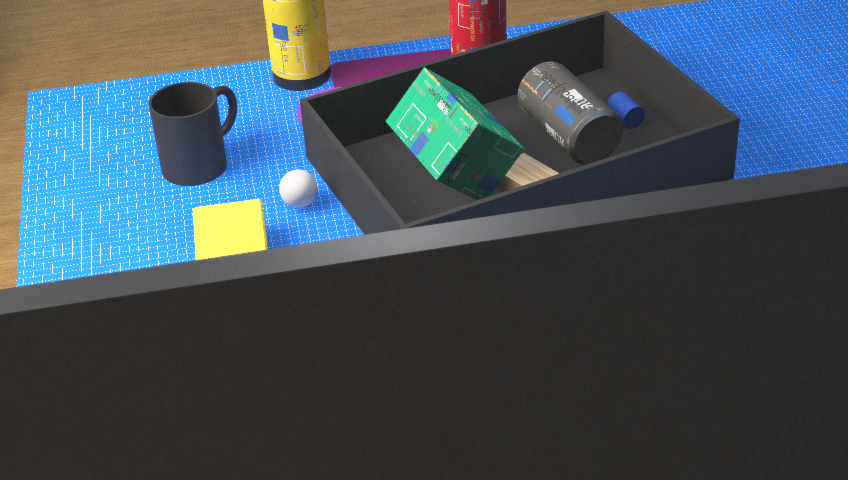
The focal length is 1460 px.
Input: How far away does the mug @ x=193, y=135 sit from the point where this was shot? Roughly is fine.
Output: Approx. 1.5 metres
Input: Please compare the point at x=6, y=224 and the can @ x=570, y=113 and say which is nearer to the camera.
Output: The can @ x=570, y=113
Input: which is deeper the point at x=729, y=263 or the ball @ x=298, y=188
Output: The ball @ x=298, y=188
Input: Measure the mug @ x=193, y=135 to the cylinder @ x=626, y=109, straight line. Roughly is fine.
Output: Approx. 0.5 metres
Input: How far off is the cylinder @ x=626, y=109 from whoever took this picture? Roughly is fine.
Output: Approx. 1.6 metres
